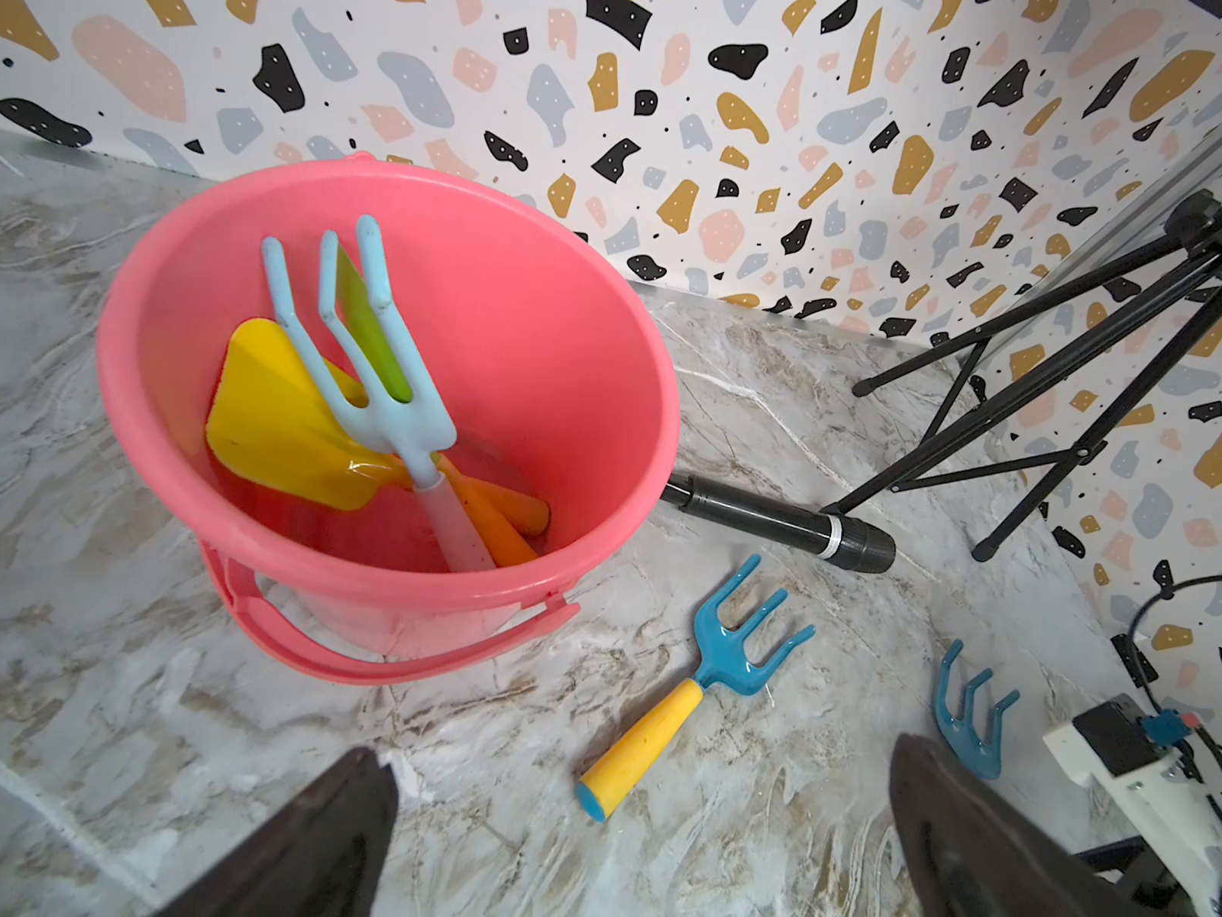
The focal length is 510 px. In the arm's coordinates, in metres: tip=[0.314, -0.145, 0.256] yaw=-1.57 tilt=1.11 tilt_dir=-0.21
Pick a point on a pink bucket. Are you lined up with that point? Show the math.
Pink bucket: pixel (634, 334)
Spot straight below the gripper: (467, 825)
Error right in the image ~ 0.025 m
Error up in the image ~ 0.193 m
Image right, in the arm's axes = (cos(yaw), sin(yaw)) = (cos(-1.57), sin(-1.57)) = (0.001, -1.000)
Image up, in the arm's axes = (-sin(yaw), cos(yaw)) = (1.000, 0.001)
Move = error right * image right + error up * image up = 0.025 * (0.001, -1.000) + 0.193 * (1.000, 0.001) = (0.193, -0.025) m
Goal = tip + move = (0.314, -0.145) + (0.193, -0.025) = (0.507, -0.170) m
Distance to move = sqrt(0.193**2 + (-0.025)**2) = 0.195 m
Lined up (within 0.02 m)? 0.195 >= 0.02, so no
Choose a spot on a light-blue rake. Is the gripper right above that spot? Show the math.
Light-blue rake: pixel (402, 426)
Spot straight below the gripper: (467, 825)
Error right in the image ~ -0.073 m
Error up in the image ~ 0.148 m
Image right, in the arm's axes = (cos(yaw), sin(yaw)) = (cos(-1.57), sin(-1.57)) = (0.001, -1.000)
Image up, in the arm's axes = (-sin(yaw), cos(yaw)) = (1.000, 0.001)
Move = error right * image right + error up * image up = -0.073 * (0.001, -1.000) + 0.148 * (1.000, 0.001) = (0.148, 0.073) m
Goal = tip + move = (0.314, -0.145) + (0.148, 0.073) = (0.462, -0.072) m
Distance to move = sqrt(0.148**2 + 0.073**2) = 0.165 m
Lined up (within 0.02 m)? 0.165 >= 0.02, so no
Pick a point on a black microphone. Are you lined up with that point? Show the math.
Black microphone: pixel (783, 525)
Spot straight below the gripper: (467, 825)
Error right in the image ~ 0.220 m
Error up in the image ~ 0.204 m
Image right, in the arm's axes = (cos(yaw), sin(yaw)) = (cos(-1.57), sin(-1.57)) = (0.001, -1.000)
Image up, in the arm's axes = (-sin(yaw), cos(yaw)) = (1.000, 0.001)
Move = error right * image right + error up * image up = 0.220 * (0.001, -1.000) + 0.204 * (1.000, 0.001) = (0.204, -0.220) m
Goal = tip + move = (0.314, -0.145) + (0.204, -0.220) = (0.518, -0.365) m
Distance to move = sqrt(0.204**2 + (-0.220)**2) = 0.300 m
Lined up (within 0.02 m)? 0.300 >= 0.02, so no
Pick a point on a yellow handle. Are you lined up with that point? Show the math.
Yellow handle: pixel (680, 697)
Spot straight below the gripper: (467, 825)
Error right in the image ~ 0.124 m
Error up in the image ~ 0.069 m
Image right, in the arm's axes = (cos(yaw), sin(yaw)) = (cos(-1.57), sin(-1.57)) = (0.001, -1.000)
Image up, in the arm's axes = (-sin(yaw), cos(yaw)) = (1.000, 0.001)
Move = error right * image right + error up * image up = 0.124 * (0.001, -1.000) + 0.069 * (1.000, 0.001) = (0.069, -0.124) m
Goal = tip + move = (0.314, -0.145) + (0.069, -0.124) = (0.383, -0.269) m
Distance to move = sqrt(0.069**2 + (-0.124)**2) = 0.142 m
Lined up (within 0.02 m)? 0.142 >= 0.02, so no
